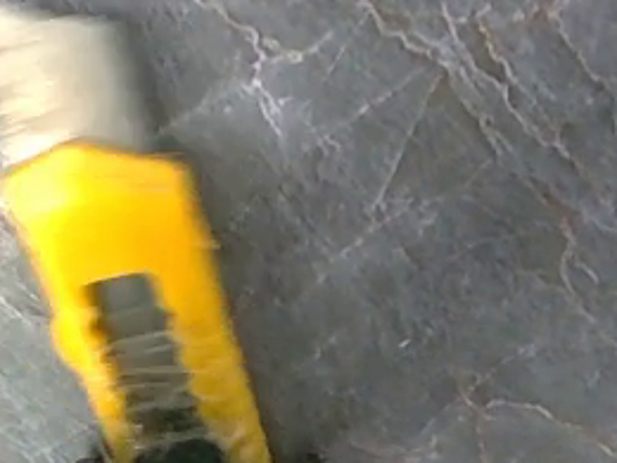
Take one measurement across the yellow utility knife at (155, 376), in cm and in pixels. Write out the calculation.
Real size: about 2.2 cm
Endpoints: (88, 398), (237, 351)
Size in pixels = sqrt((237 - 88)^2 + (398 - 351)^2) = 156 px
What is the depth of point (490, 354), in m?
0.139
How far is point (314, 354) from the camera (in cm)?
13.9
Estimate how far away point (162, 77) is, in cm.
11.7
